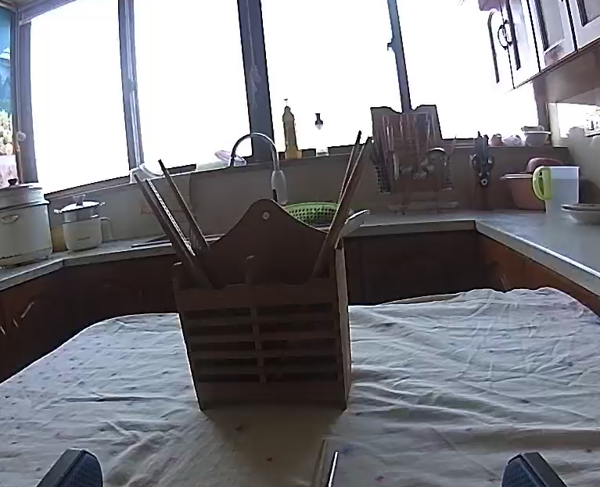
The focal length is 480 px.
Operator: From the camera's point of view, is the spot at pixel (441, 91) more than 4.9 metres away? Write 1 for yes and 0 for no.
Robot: 0
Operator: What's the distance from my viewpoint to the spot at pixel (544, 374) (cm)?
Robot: 39.4 centimetres.
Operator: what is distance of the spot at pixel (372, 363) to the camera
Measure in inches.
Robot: 18.7 inches.
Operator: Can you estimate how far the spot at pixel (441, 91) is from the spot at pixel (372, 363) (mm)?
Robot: 2023 millimetres.
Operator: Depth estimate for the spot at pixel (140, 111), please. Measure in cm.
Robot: 232.5 centimetres.
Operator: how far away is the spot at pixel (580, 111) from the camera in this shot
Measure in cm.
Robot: 180.2 centimetres.
